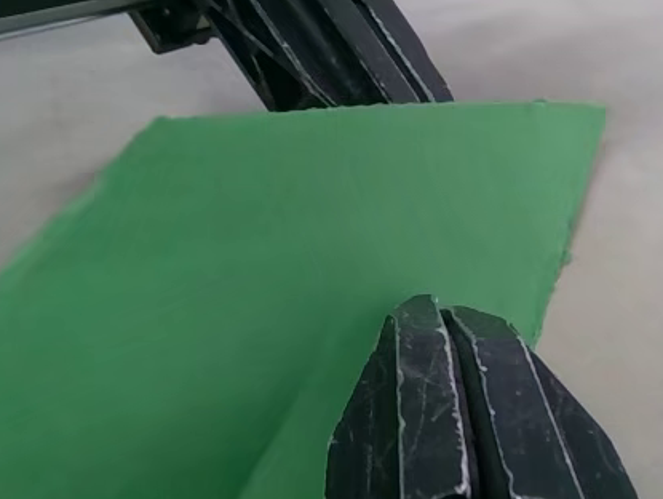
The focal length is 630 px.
what is distance of the spot at (48, 167) to the camera Answer: 156 mm.
depth from camera for the paper at pixel (211, 266) Answer: 107 mm.
Give the depth of the spot at (329, 0) relative to the camera. Answer: 121 mm.
hey which is further back, the spot at (531, 402) or the spot at (104, 213) Answer: The spot at (104, 213).
Okay, the spot at (232, 40) versus the spot at (342, 239): which one's closer to the camera? Answer: The spot at (342, 239).
How far from the camera would you say the spot at (55, 7) is? Answer: 119 mm.
For the log: distance between the paper at pixel (211, 266) and the spot at (104, 213)? Answer: 26 mm.
distance the spot at (55, 7) and the spot at (531, 402) Answer: 108 mm.
